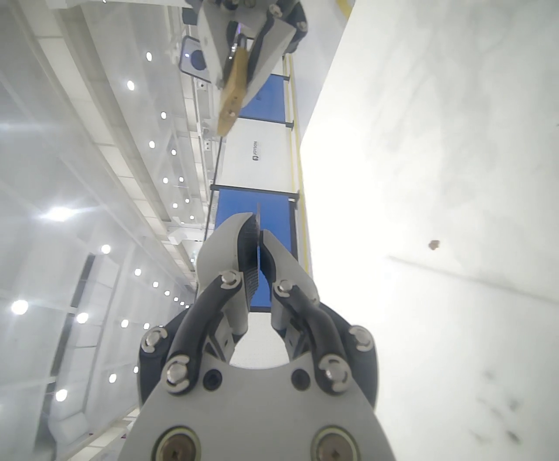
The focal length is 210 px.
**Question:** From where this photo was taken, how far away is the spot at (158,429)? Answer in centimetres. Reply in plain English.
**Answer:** Seen from the camera, the spot at (158,429) lies at a depth of 4.8 centimetres.

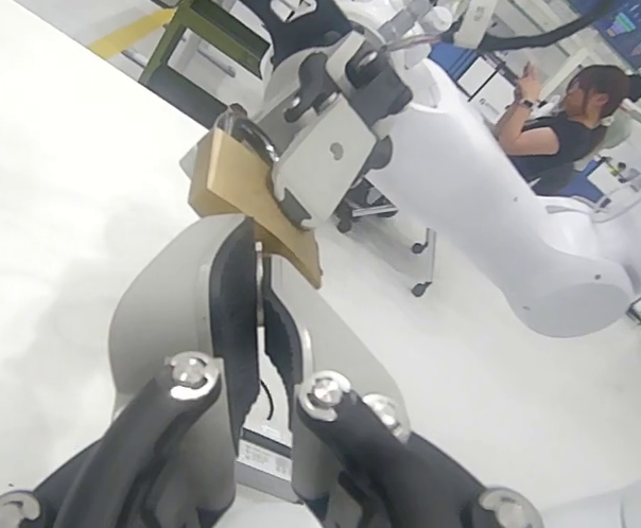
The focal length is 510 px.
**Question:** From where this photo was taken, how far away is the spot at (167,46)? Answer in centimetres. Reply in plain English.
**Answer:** Seen from the camera, the spot at (167,46) lies at a depth of 167.6 centimetres.

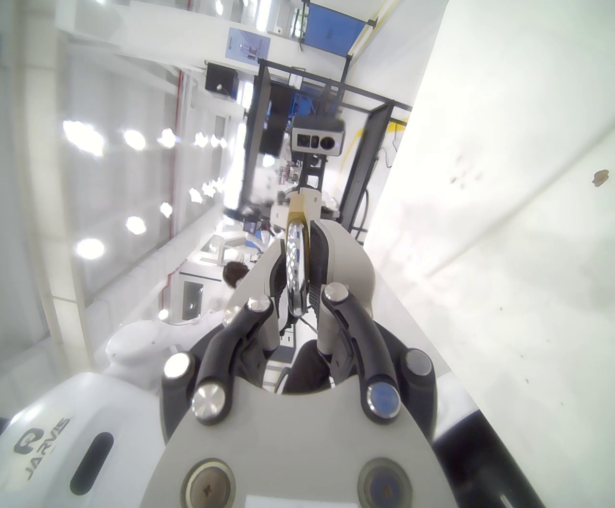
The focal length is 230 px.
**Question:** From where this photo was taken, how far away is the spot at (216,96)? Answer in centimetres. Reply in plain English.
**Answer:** Seen from the camera, the spot at (216,96) lies at a depth of 463.3 centimetres.

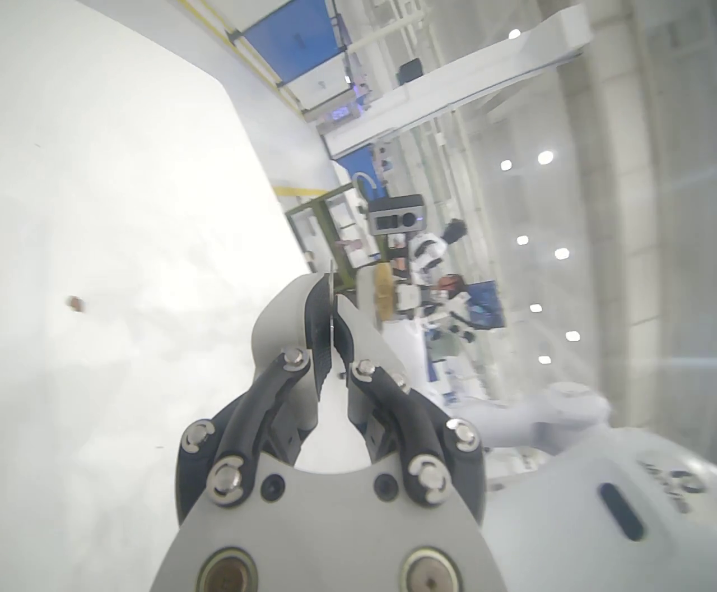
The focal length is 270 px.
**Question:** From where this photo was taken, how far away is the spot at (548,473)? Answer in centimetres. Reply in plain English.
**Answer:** Seen from the camera, the spot at (548,473) lies at a depth of 35.1 centimetres.

